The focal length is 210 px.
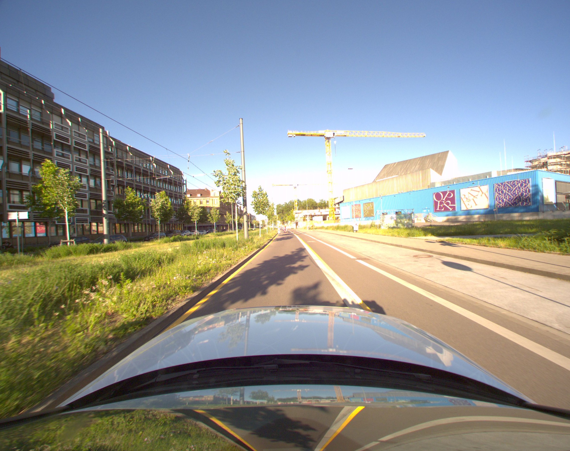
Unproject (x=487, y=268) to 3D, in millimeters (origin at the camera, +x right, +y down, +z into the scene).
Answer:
(6091, 1353, 6539)

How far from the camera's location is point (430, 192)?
4907 centimetres

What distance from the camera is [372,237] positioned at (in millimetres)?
18467

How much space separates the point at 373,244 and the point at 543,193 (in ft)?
135

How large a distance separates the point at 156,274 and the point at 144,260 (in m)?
1.17

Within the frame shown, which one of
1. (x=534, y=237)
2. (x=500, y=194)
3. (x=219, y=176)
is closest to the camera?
(x=534, y=237)

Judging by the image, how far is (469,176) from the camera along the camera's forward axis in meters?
47.1

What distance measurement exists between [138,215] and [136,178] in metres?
22.1

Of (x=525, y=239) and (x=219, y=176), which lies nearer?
(x=525, y=239)

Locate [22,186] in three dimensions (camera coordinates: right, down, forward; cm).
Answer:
(-3479, -489, 2786)

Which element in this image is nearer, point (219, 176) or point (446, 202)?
point (219, 176)

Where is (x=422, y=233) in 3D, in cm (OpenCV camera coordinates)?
(1047, 68, 1671)

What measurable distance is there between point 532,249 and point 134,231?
6190 cm

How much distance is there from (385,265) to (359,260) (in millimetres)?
1403

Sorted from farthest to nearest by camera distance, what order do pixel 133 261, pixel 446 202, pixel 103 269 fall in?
pixel 446 202, pixel 133 261, pixel 103 269

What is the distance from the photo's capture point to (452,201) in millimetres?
44956

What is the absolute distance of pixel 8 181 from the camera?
86.6ft

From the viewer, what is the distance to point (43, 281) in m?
4.20

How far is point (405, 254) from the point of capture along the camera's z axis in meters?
10.00

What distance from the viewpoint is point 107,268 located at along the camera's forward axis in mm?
5581

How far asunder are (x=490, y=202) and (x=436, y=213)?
953cm

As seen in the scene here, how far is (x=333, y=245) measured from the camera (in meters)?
15.6
